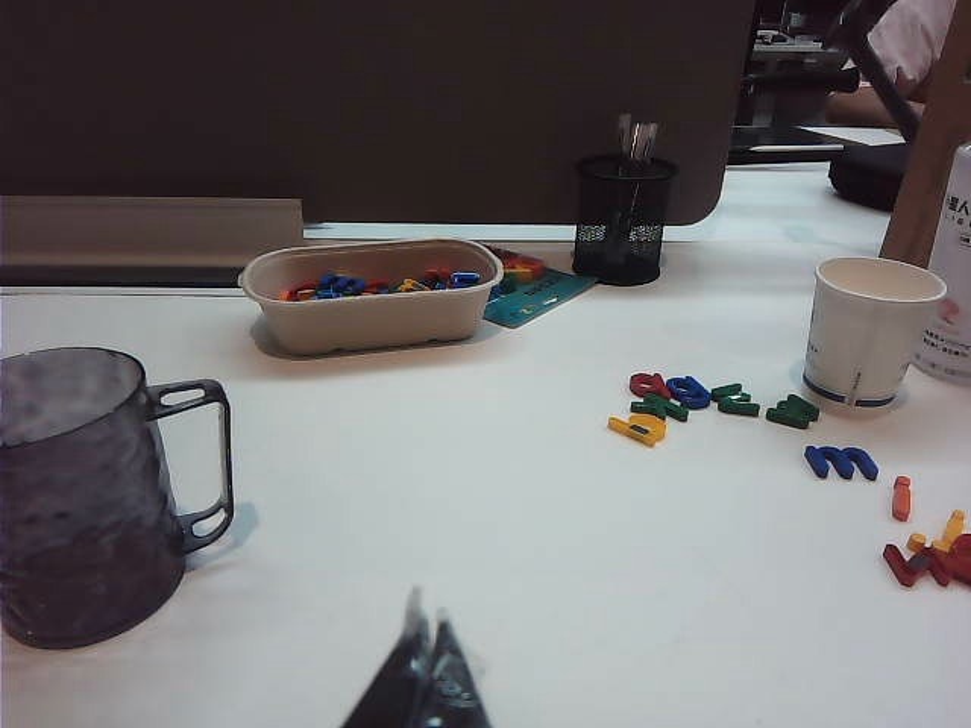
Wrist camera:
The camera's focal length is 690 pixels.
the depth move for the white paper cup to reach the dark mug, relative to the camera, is closer
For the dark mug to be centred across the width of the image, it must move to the right.
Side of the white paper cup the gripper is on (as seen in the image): left
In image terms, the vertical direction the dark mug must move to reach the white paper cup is up.
